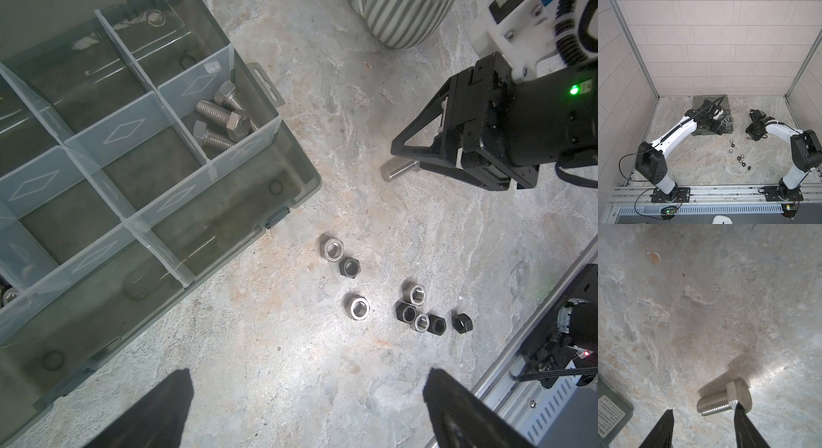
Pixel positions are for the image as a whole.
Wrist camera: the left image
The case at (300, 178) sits 20.7 centimeters from the gripper's fingertips.
